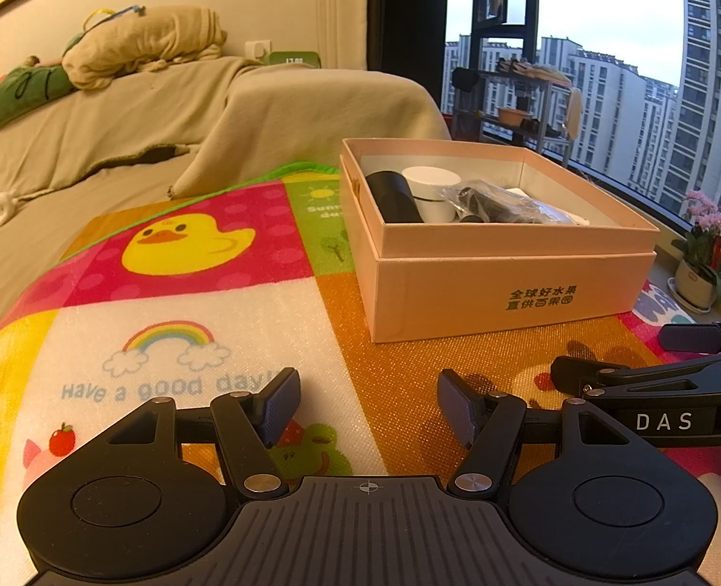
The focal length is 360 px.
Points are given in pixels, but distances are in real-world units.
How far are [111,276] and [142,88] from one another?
0.832m

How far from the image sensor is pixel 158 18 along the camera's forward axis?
0.623m

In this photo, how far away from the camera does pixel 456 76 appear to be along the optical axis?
226.6cm

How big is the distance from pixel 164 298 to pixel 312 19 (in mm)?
1197

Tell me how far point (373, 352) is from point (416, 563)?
14.2 centimetres

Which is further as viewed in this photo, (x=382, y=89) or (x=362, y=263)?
(x=382, y=89)

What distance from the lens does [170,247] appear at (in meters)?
0.272

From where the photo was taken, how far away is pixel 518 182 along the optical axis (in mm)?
342

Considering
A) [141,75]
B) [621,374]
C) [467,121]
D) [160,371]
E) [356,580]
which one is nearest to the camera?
[356,580]

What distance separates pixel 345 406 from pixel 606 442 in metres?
0.111

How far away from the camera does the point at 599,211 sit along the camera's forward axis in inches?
9.23

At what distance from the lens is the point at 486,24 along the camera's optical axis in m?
2.171

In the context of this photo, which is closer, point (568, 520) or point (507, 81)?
point (568, 520)

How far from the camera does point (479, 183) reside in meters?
0.260

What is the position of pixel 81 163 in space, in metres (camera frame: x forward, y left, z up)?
(0.733, 0.791, 0.364)

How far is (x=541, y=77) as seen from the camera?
5.226ft

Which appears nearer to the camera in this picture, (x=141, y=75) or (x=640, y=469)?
(x=640, y=469)

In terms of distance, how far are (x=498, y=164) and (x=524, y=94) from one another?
2.369m

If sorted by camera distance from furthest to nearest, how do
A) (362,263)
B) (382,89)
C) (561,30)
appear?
(561,30) → (382,89) → (362,263)

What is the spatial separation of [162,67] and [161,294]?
2.927ft

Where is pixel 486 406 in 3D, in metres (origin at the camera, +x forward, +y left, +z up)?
(0.097, -0.037, -0.033)

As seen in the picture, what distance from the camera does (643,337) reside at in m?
0.189

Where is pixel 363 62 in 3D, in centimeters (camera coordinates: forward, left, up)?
(65.5, -0.5, 49.5)
